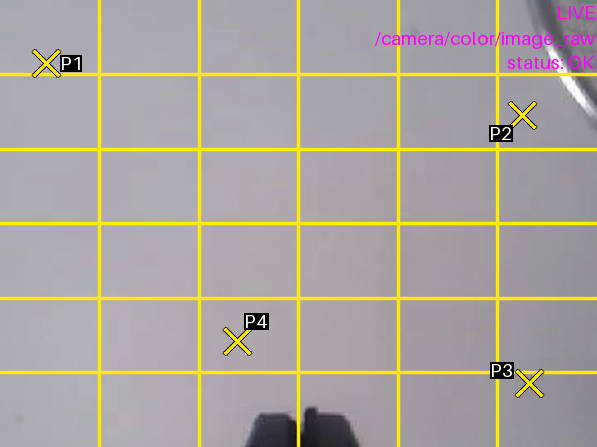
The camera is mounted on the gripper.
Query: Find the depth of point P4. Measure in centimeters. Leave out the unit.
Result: 29.5
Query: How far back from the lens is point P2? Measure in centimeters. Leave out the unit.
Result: 30.0
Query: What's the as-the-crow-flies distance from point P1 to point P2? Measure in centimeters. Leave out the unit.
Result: 18.2
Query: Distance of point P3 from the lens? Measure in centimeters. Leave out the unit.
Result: 28.3
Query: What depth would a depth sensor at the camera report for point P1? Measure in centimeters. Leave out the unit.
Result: 32.3
